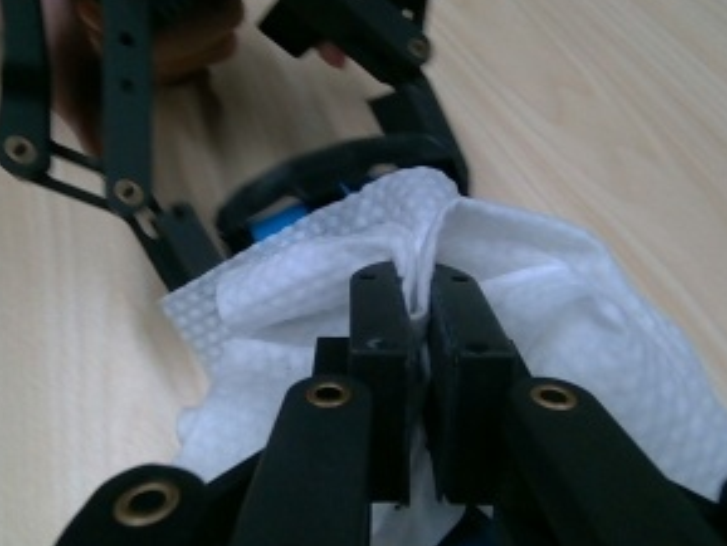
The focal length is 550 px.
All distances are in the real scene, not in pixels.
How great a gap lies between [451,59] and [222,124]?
0.323 feet

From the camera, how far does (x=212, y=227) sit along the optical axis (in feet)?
0.567

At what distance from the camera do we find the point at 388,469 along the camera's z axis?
72mm

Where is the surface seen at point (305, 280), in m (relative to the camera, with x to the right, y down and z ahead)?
(-0.010, 0.001, 0.096)

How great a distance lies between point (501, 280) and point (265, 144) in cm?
12.1

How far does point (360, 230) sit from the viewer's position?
0.100m

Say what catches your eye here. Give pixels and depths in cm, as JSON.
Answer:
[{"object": "white wipe", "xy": [579, 305], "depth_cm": 9.7}]

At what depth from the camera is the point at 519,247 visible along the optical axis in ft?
0.348

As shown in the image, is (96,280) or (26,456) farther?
(96,280)

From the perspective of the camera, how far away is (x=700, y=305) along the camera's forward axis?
165 mm

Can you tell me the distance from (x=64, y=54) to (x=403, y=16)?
8.7cm

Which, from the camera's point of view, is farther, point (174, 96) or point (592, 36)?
point (592, 36)

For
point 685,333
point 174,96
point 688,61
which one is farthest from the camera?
point 688,61

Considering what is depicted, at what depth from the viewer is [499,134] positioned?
20.2cm

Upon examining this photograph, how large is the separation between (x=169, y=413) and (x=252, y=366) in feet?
0.178

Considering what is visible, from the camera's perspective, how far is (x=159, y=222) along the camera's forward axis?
128 millimetres

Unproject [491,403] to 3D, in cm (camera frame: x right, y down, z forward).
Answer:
(1.6, 1.6, 6.9)

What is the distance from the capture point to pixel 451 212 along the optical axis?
0.099m
